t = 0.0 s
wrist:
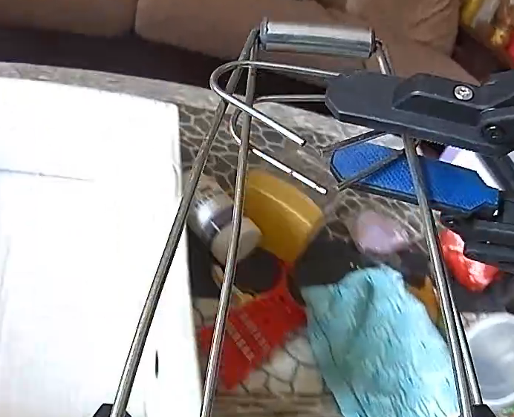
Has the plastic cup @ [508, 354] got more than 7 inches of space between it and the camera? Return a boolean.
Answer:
true
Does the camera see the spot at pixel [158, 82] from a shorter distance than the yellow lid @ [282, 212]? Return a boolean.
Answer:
false
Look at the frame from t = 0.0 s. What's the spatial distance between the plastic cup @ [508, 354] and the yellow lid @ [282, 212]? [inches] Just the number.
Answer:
9.7
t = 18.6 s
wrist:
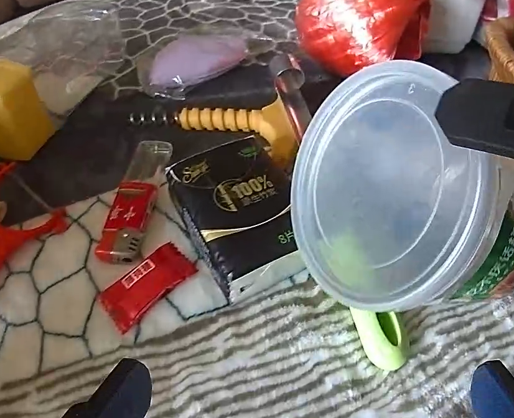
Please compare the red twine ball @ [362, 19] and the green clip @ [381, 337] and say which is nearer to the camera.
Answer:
green clip
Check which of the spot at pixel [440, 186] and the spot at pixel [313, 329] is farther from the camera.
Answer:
spot at pixel [313, 329]
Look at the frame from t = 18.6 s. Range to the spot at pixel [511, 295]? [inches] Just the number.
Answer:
6.7
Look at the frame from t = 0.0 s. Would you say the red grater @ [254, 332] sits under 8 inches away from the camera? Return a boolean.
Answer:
false
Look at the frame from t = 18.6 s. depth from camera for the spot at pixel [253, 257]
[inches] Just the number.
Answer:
6.2
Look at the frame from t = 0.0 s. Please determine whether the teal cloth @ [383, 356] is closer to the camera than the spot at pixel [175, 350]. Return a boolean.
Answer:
false
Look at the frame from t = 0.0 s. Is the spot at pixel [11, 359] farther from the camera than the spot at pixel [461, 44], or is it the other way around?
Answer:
spot at pixel [461, 44]
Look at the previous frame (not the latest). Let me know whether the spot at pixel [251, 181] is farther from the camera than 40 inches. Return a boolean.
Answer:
false
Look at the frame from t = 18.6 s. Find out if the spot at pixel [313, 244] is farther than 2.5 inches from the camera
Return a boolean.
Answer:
true
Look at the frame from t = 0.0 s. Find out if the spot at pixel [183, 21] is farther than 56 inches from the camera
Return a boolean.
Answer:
false
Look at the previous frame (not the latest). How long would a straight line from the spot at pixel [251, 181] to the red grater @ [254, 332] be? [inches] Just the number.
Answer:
5.8
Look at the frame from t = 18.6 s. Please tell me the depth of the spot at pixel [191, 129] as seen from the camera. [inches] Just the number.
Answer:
9.5
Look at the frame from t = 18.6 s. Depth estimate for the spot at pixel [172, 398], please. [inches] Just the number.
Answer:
5.6
